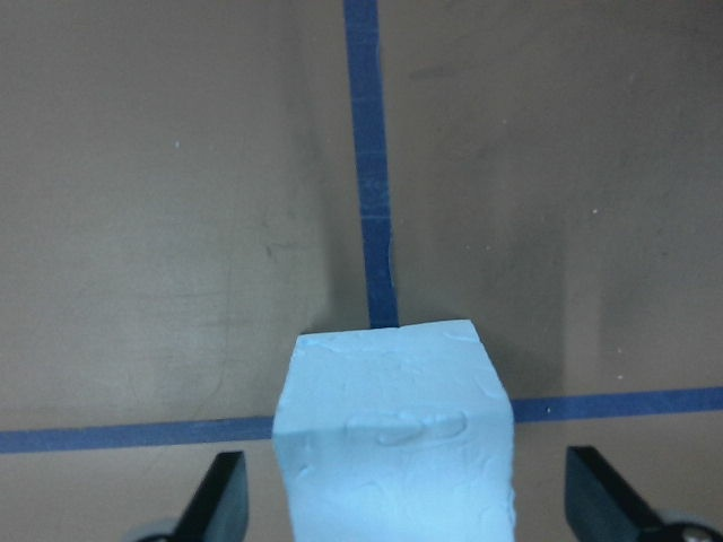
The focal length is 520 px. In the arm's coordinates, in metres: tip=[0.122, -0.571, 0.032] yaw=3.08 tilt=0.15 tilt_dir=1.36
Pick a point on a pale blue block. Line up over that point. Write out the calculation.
Pale blue block: pixel (392, 422)
Where the gripper would land: (403, 463)
Gap right in the picture ≈ -0.004 m
Gap up in the picture ≈ 0.030 m
Picture right, in the arm's axes = (cos(yaw), sin(yaw)) = (cos(3.08), sin(3.08)) = (-0.998, 0.062)
Picture up, in the arm's axes = (-sin(yaw), cos(yaw)) = (-0.062, -0.998)
Move = gap right × picture right + gap up × picture up = -0.004 × (-0.998, 0.062) + 0.030 × (-0.062, -0.998) = (0.002, -0.030) m
New position = tip + move = (0.122, -0.571) + (0.002, -0.030) = (0.124, -0.601) m
Length of the move = √(0.002² + (-0.030)²) = 0.030 m
Lined up to begin with (within 0.02 m)? 0.030 ≥ 0.02, so no
